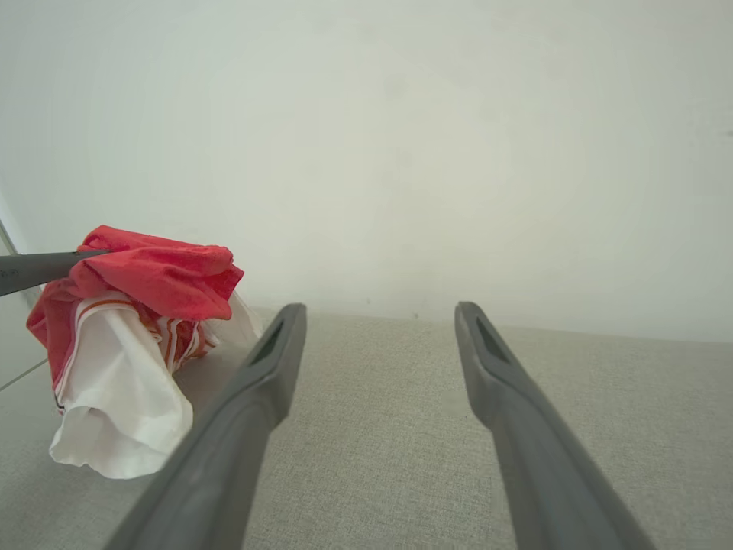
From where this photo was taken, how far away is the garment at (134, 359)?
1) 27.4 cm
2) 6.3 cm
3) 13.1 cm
1)
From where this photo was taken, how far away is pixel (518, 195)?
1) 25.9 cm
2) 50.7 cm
2)
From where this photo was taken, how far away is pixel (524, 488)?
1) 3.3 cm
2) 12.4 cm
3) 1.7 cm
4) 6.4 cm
4)
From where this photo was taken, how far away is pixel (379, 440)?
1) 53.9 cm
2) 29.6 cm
2)
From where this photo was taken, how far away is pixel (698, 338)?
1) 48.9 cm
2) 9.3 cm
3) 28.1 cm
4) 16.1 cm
1)
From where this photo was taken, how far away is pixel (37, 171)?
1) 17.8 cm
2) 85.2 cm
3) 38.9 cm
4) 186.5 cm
2)
